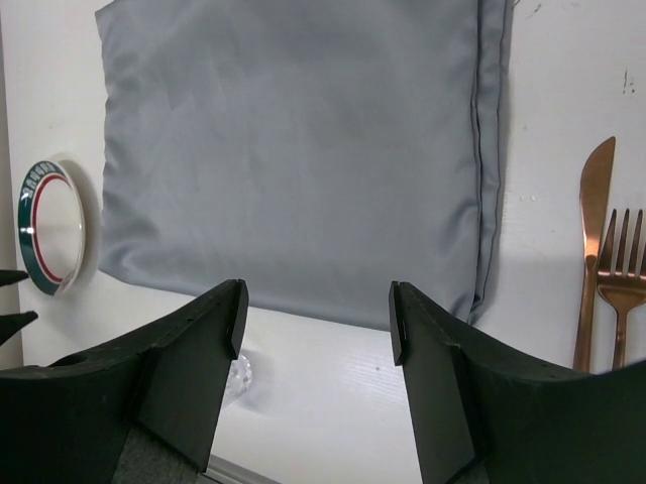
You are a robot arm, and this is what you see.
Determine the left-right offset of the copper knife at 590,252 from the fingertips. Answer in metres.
0.165 metres right
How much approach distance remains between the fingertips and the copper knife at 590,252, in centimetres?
6.9 centimetres
